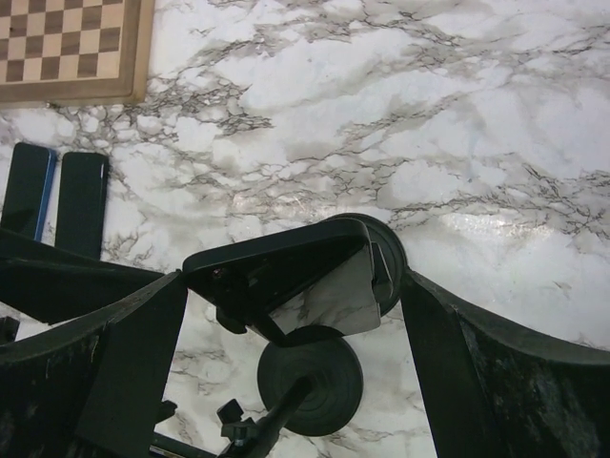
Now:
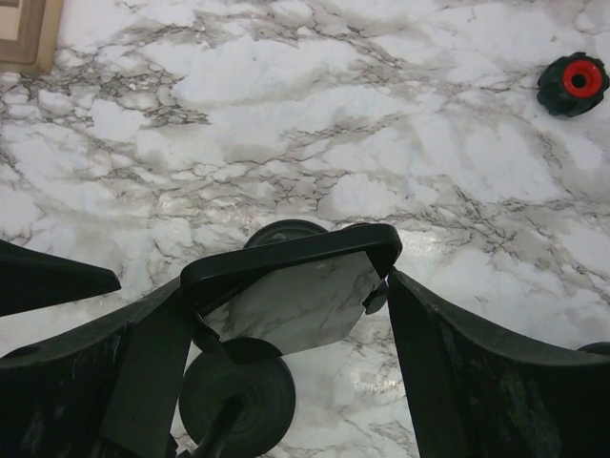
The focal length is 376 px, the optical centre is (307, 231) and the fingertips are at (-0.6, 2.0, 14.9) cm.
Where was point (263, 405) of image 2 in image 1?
[331, 387]
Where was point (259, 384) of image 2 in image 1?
[326, 367]
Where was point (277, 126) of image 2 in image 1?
[334, 121]
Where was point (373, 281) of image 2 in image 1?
[369, 272]
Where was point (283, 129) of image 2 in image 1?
[340, 124]
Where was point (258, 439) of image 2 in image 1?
[328, 418]
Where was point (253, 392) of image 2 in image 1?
[321, 374]
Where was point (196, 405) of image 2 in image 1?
[272, 384]
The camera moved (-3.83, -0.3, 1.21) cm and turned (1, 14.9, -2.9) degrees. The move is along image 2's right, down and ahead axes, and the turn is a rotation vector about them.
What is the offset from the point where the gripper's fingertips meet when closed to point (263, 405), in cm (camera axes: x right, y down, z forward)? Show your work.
In image 1: (331, 387)
Lens distortion: small
With the camera's turn undone = (331, 387) rotated by (-1, -14.9, 2.9) degrees = (224, 397)
Parallax in x = 224 − 263 = -39 px
Pixels from centre = 224 − 307 = -83 px
Depth = (focal length × move right − pixels from centre × move ahead) ÷ parallax = (376 × (-3.83) − (-83) × 1.21) ÷ (-39) = (-1440.08 − (-100.43)) ÷ (-39) = -1339.65 ÷ (-39) = 34.4 cm
Right of the camera ≈ -4.1 cm
Down from the camera ≈ 16.1 cm
From the fingertips = (right, down, depth) − fingertips = (-4.1, 16.1, 34.4) − (-0.6, 2.0, 14.9) = (-3.5, 14.1, 19.5) cm
Would closing now pinch that exact spot? no
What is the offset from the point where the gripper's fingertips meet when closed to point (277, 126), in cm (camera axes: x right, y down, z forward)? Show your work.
In image 1: (334, 121)
Lens distortion: small
With the camera's turn undone = (334, 121) rotated by (-1, -14.9, 2.9) degrees = (241, 126)
Parallax in x = 241 − 277 = -36 px
Pixels from centre = 241 − 307 = -66 px
Depth = (focal length × move right − pixels from centre × move ahead) ÷ parallax = (376 × (-3.83) − (-66) × 1.21) ÷ (-36) = (-1440.08 − (-79.86)) ÷ (-36) = -1360.22 ÷ (-36) = 37.8 cm
Right of the camera = (x − centre x) × depth ÷ focal length = (277 − 307) × 37.8 ÷ 376 = -3.0 cm
Down from the camera = (y − centre y) × depth ÷ focal length = (126 − 231) × 37.8 ÷ 376 = -10.6 cm
From the fingertips = (right, down, depth) − fingertips = (-3.0, -10.6, 37.8) − (-0.6, 2.0, 14.9) = (-2.4, -12.6, 22.9) cm
Would closing now pinch that exact spot? no
